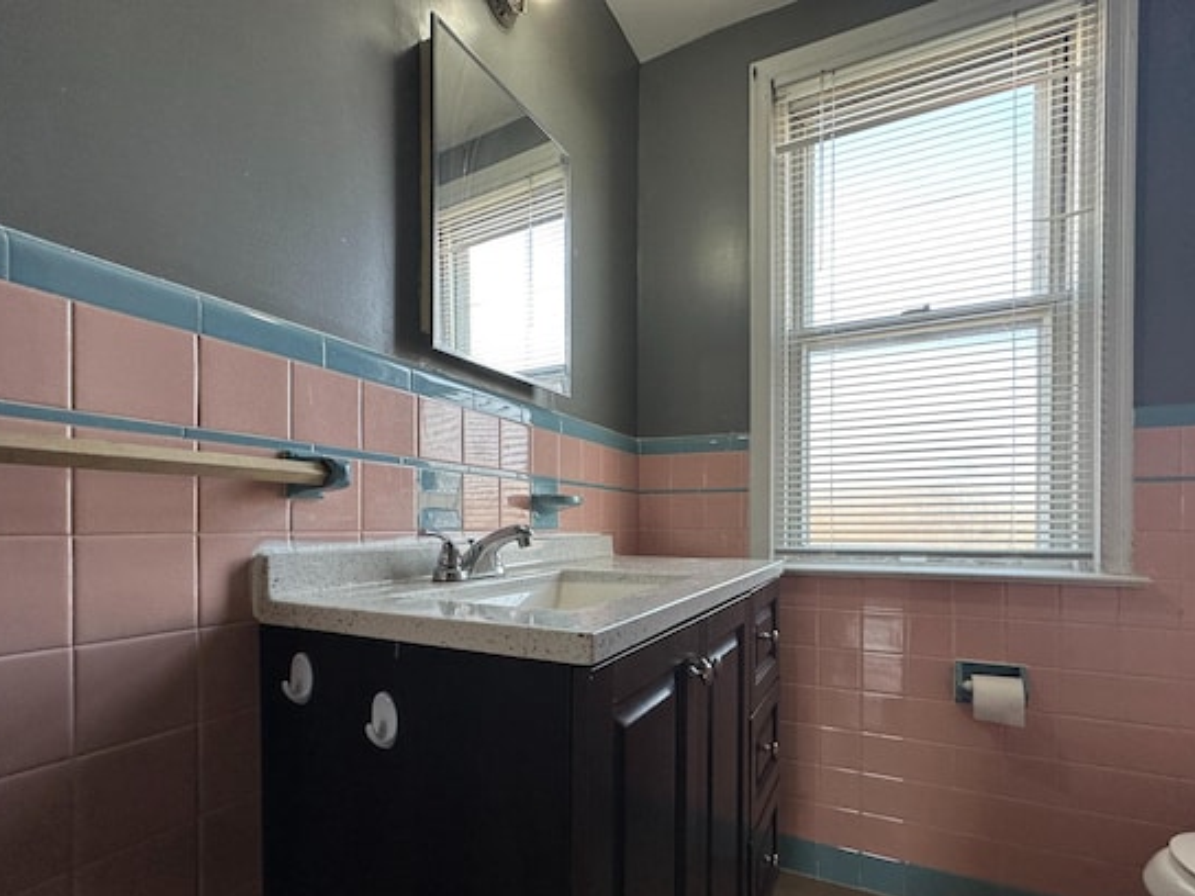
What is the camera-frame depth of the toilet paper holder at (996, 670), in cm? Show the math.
Edges: (953, 682), (1027, 679)
True span across the line of sight ~ 19.8 cm
Span in the image = sqrt((1027 - 953)**2 + (682 - 679)**2) = 74 px
Focal length ~ 560 px
Depth = focal length * true span / span in the image = 560 * 19.8 / 74 = 149.8 cm
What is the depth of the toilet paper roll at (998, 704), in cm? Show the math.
Edges: (971, 700), (1027, 700)
True span across the line of sight ~ 14.1 cm
Span in the image = 1027 - 971 = 56 px
Depth = focal length * true span / span in the image = 560 * 14.1 / 56 = 141.0 cm
